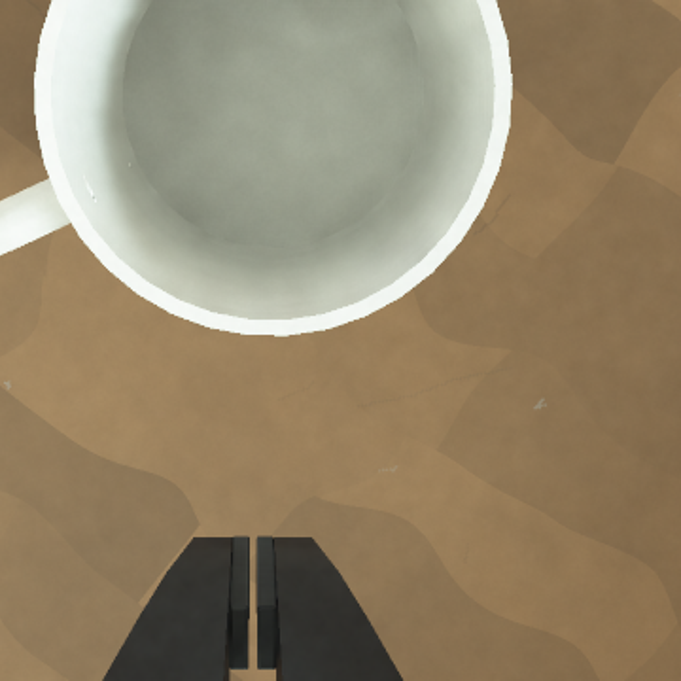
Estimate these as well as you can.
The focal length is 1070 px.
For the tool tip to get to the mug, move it 0.2 centimetres to the right, 5.5 centimetres up and 14.6 centimetres forward.
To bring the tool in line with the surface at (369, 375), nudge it right.
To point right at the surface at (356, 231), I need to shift 2.7 centimetres to the right and 3.5 centimetres up.
